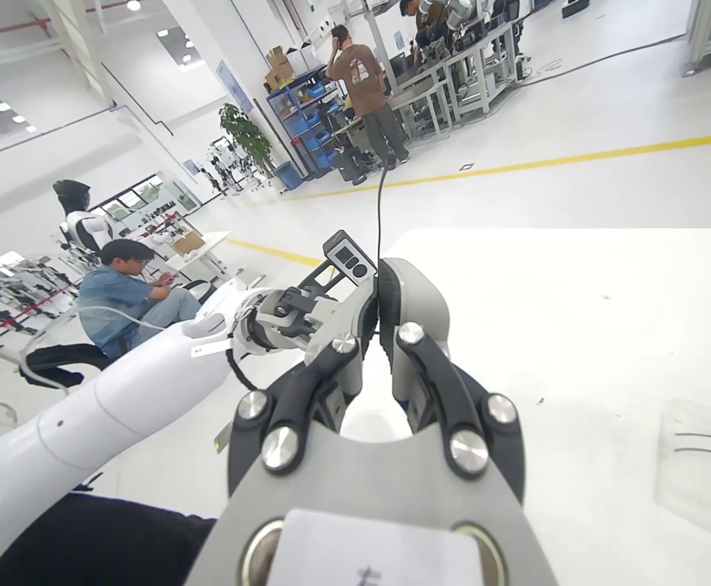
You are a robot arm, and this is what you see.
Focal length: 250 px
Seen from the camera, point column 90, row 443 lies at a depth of 0.243 meters.
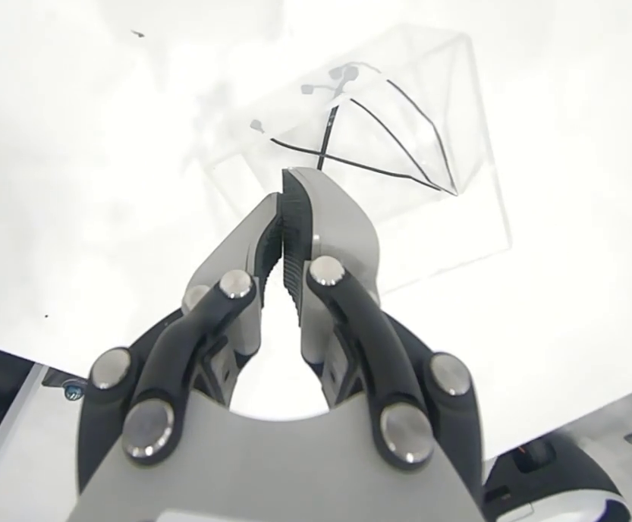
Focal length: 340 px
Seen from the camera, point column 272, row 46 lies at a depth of 0.121 meters.
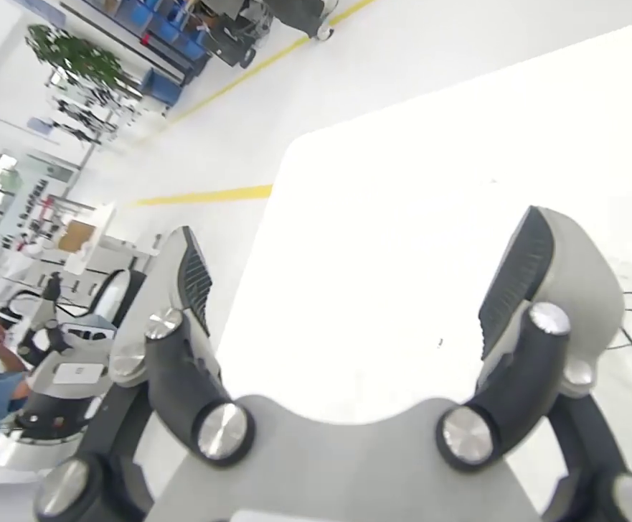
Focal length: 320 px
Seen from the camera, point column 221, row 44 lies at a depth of 3.357 meters.
